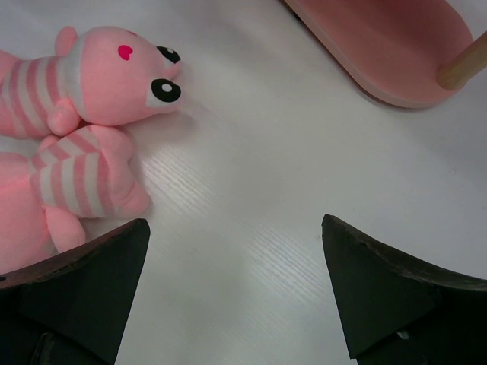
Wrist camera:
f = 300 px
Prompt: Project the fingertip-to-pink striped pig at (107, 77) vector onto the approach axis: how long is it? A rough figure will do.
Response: 7 inches.

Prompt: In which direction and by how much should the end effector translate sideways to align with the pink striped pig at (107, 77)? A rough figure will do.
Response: 5 inches to the left.

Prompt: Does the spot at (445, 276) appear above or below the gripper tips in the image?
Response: Below.

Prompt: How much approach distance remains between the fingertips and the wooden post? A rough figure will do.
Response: 9 inches.

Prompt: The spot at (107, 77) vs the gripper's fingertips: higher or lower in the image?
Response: Higher.

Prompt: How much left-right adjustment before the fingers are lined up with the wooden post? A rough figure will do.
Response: 10 inches to the right.

